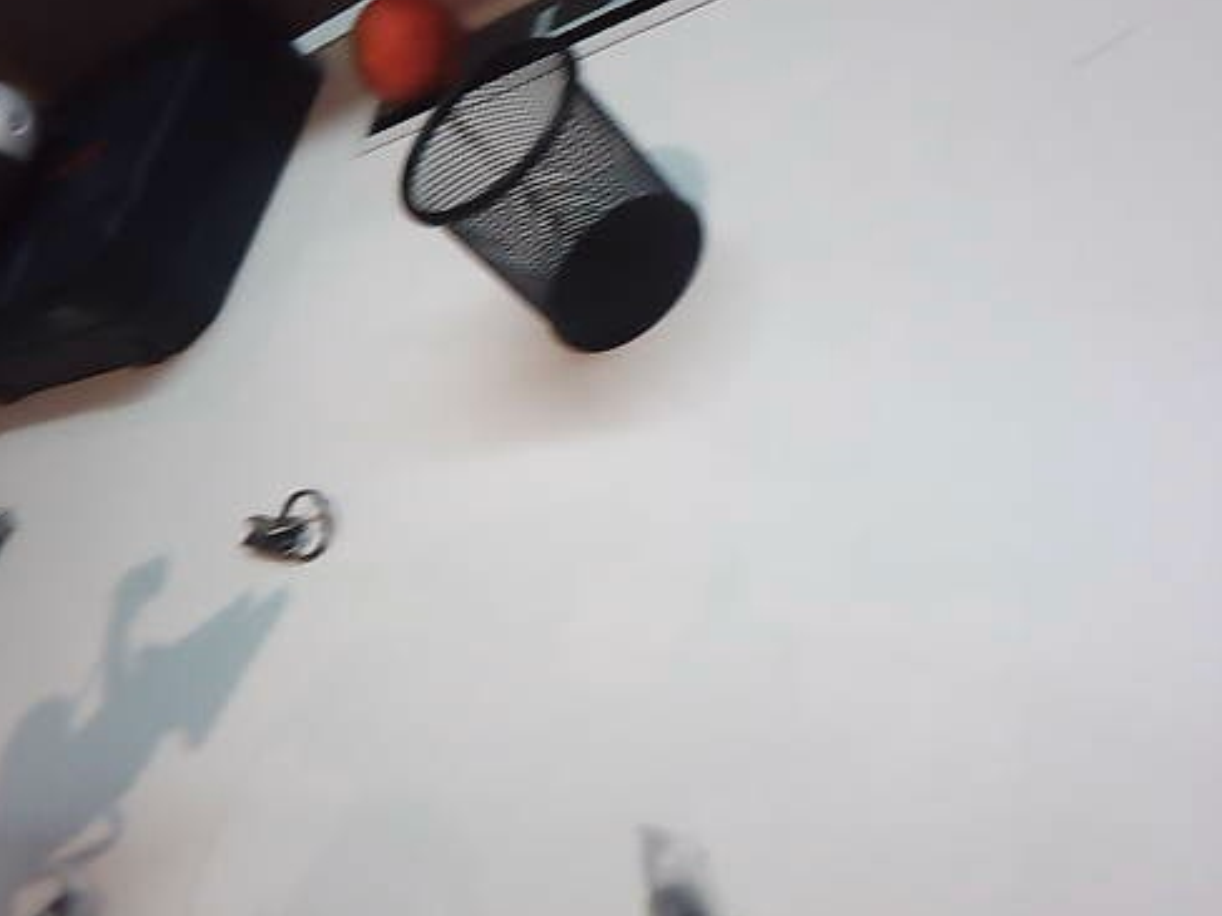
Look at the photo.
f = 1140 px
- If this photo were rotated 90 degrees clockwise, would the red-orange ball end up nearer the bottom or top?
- top
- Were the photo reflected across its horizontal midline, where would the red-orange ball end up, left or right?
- left
